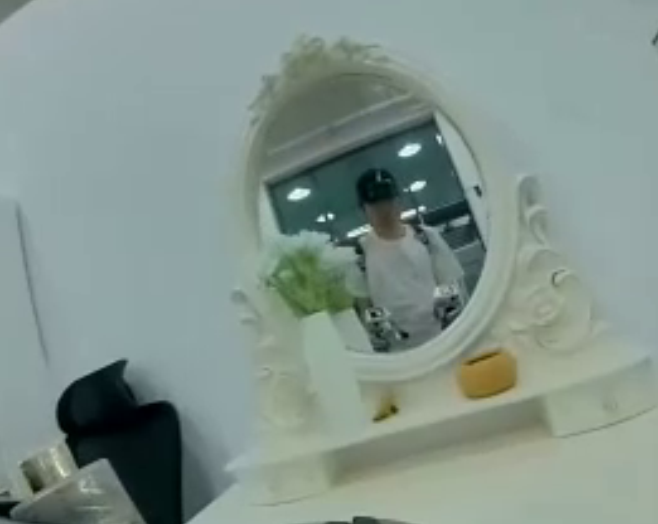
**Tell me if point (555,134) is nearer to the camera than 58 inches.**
yes

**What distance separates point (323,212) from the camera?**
approx. 30.8 inches

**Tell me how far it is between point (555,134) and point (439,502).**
approx. 25.7 inches

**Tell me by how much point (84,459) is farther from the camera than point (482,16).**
approx. 7.5 inches

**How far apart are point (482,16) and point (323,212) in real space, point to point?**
approx. 20.5 inches

